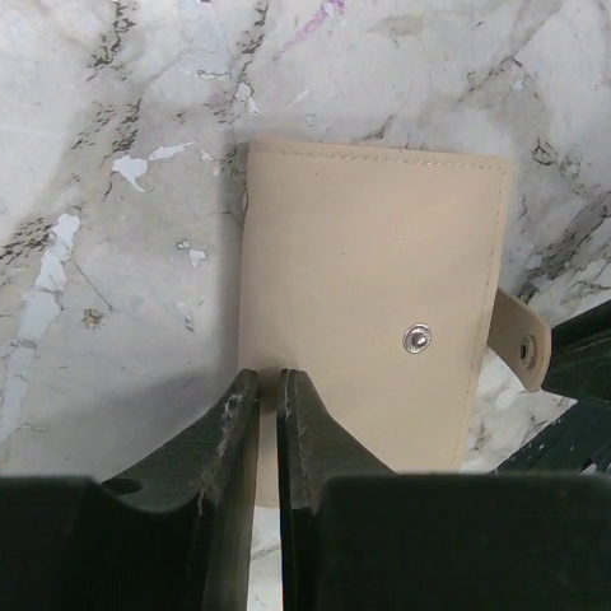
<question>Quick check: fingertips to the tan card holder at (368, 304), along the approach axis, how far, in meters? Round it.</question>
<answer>0.02 meters.</answer>
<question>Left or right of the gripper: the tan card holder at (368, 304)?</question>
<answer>Right.</answer>
